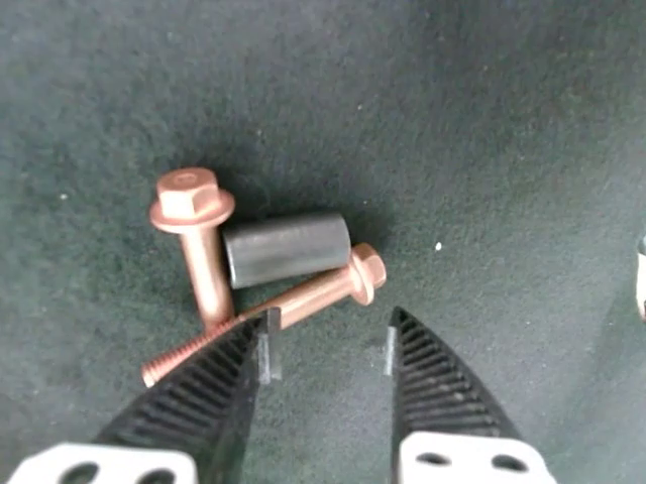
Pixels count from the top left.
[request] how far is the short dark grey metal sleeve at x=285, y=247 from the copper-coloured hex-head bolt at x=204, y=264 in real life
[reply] roughly 2.4 cm
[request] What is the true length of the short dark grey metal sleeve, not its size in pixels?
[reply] roughly 3.8 cm
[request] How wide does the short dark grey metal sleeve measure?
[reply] roughly 1.8 cm
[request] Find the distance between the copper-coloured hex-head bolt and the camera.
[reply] roughly 13.3 cm
